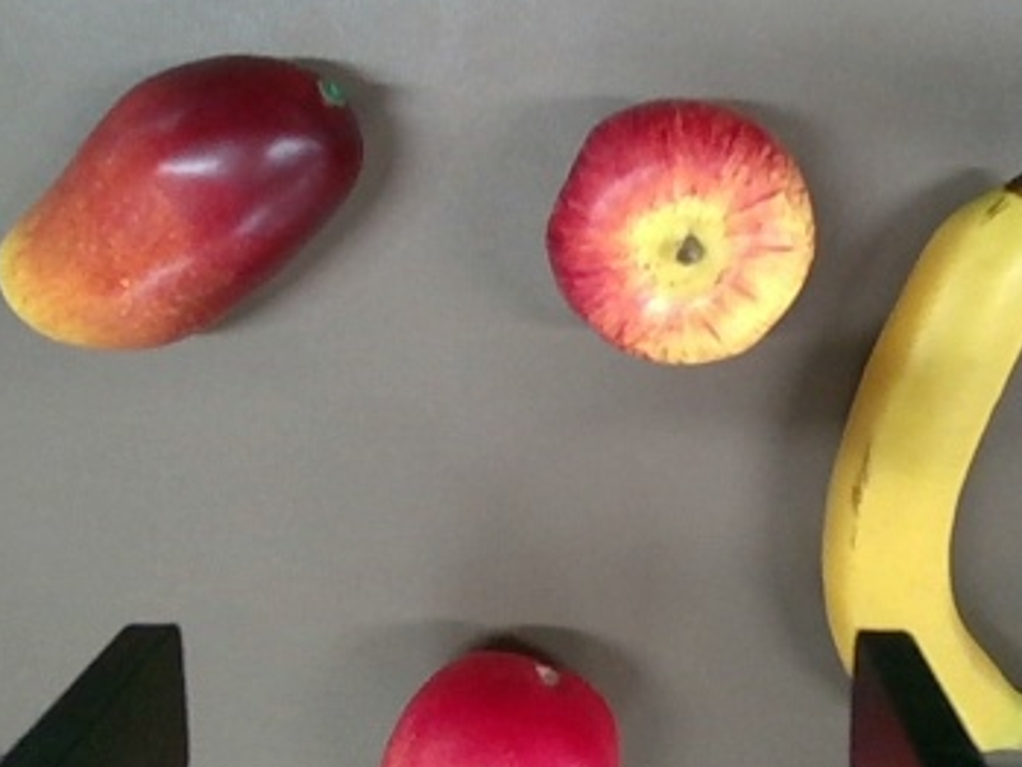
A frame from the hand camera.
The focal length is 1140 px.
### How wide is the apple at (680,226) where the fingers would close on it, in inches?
Looks like 2.7 in.

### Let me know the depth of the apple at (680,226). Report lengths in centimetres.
Looks like 29.6 cm.

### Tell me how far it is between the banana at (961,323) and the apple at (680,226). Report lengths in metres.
Around 0.089 m.

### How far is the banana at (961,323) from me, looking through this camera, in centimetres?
Roughly 32.1 cm from the viewpoint.

